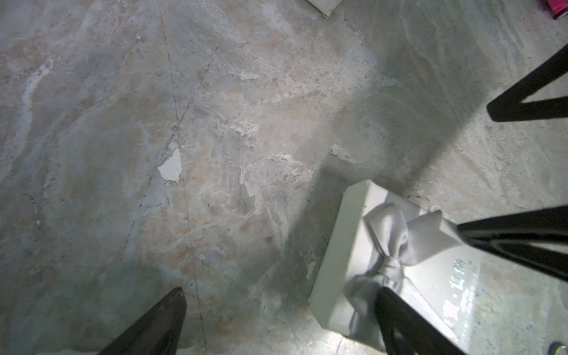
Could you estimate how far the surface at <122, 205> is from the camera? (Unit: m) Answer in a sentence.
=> The distance from the camera to the surface at <122, 205> is 0.126 metres.
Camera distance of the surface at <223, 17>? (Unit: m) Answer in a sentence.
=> The surface at <223, 17> lies at roughly 0.161 metres from the camera.
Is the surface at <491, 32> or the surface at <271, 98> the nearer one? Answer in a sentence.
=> In the depth comparison of the surface at <491, 32> and the surface at <271, 98>, the closer one is the surface at <271, 98>.
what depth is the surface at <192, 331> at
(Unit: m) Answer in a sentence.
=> From the lens, the surface at <192, 331> is about 0.116 metres away.
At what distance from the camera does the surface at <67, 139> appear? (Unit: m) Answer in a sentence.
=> From the lens, the surface at <67, 139> is about 0.130 metres away.
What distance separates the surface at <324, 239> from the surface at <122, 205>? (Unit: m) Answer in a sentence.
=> The 3D distance between the surface at <324, 239> and the surface at <122, 205> comes to 0.131 metres.
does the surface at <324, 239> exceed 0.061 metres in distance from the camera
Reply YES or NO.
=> YES
